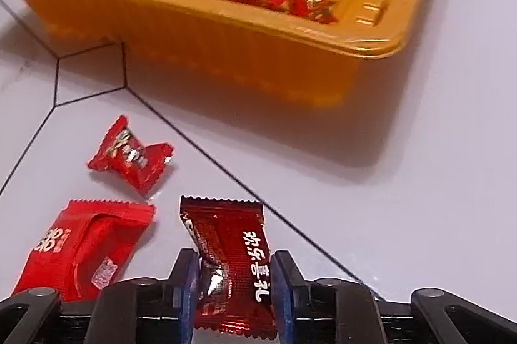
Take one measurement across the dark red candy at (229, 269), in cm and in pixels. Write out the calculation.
Actual size ≈ 4.5 cm
Endpoints: (220, 198), (239, 335)
Size in pixels = √((239 - 220)² + (335 - 198)²) = 138 px
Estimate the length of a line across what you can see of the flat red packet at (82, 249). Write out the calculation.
Actual size ≈ 3.5 cm
Endpoints: (48, 228), (120, 272)
Size in pixels = √((120 - 48)² + (272 - 228)²) = 84 px
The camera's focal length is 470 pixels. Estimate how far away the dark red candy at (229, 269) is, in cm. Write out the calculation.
Distance = focal length · actual size / size in pixels = 470 · 4.5 / 138 = 15.3 cm
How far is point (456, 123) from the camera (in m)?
0.22
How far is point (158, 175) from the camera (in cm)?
21.4
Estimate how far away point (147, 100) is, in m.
0.26
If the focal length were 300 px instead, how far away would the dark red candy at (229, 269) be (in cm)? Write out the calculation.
Distance = focal length · actual size / size in pixels = 300 · 4.5 / 138 = 9.8 cm
